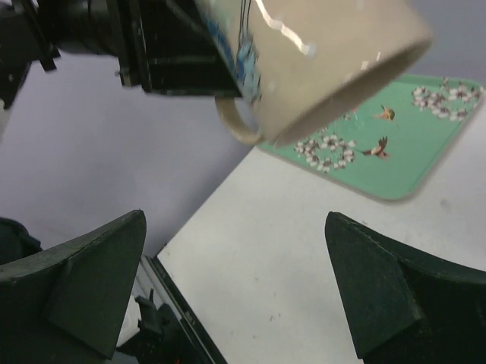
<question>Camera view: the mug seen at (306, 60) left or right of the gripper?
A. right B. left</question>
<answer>A</answer>
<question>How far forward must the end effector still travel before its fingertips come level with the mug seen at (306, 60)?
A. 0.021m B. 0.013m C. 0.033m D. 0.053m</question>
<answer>C</answer>
